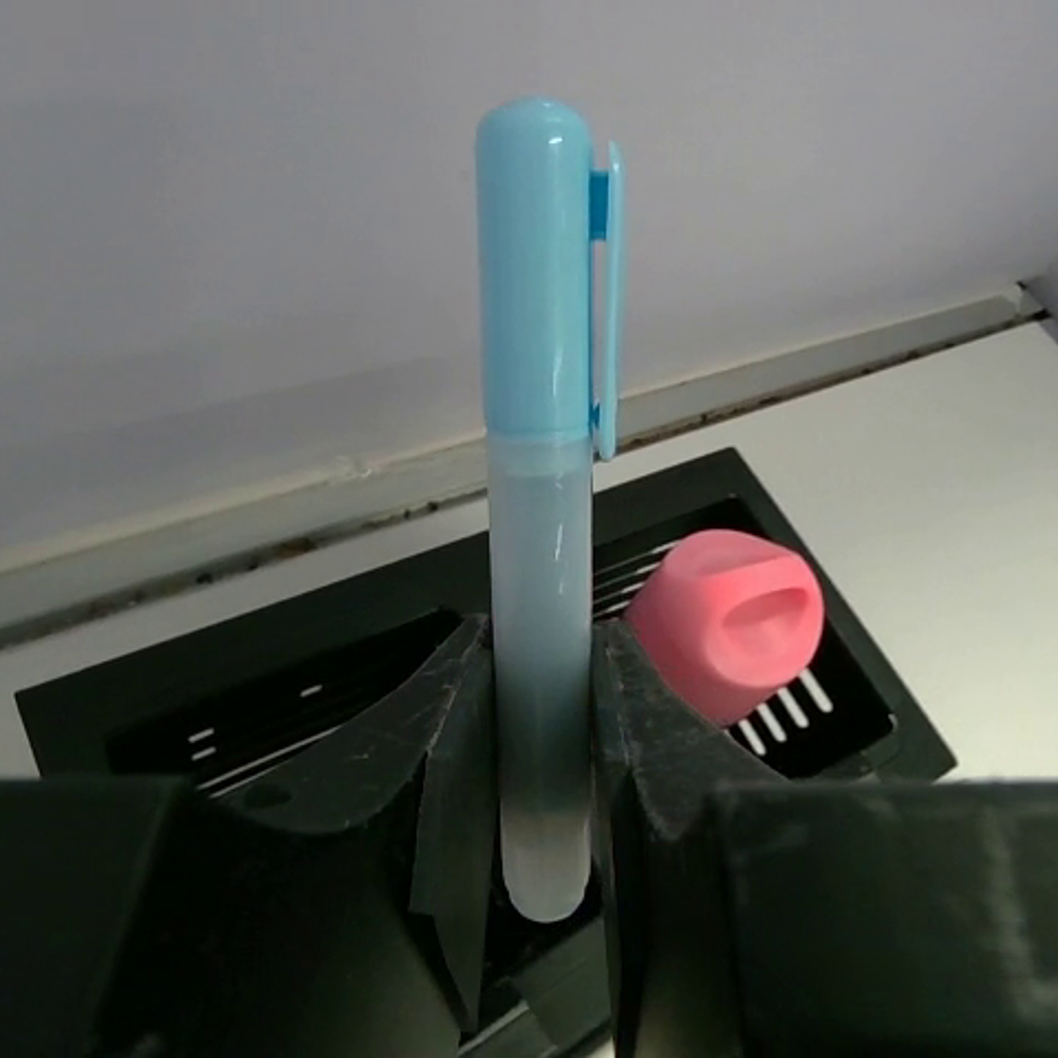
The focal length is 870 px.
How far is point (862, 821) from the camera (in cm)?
3.4
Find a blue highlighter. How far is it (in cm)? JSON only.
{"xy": [547, 203], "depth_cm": 10.1}
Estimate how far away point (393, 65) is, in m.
0.23
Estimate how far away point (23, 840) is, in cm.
3.4
